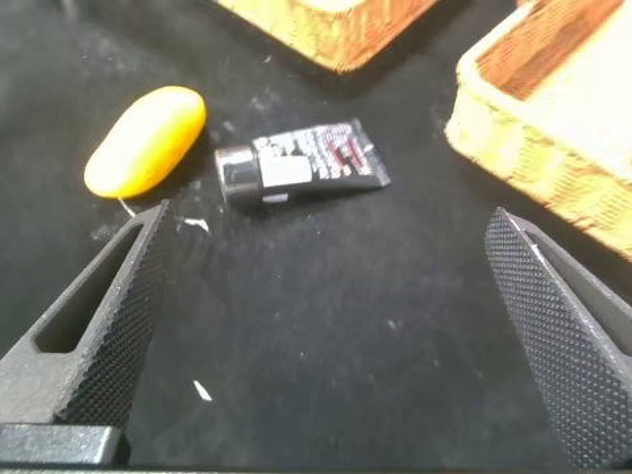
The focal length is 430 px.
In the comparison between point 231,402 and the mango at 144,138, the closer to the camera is point 231,402.
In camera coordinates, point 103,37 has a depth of 0.492 metres.
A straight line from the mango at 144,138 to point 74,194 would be 0.098 metres long.
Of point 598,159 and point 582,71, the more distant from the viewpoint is point 582,71.
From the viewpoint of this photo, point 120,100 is 0.436 metres away.
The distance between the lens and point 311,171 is 0.329 metres.
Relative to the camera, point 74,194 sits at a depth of 0.384 metres.
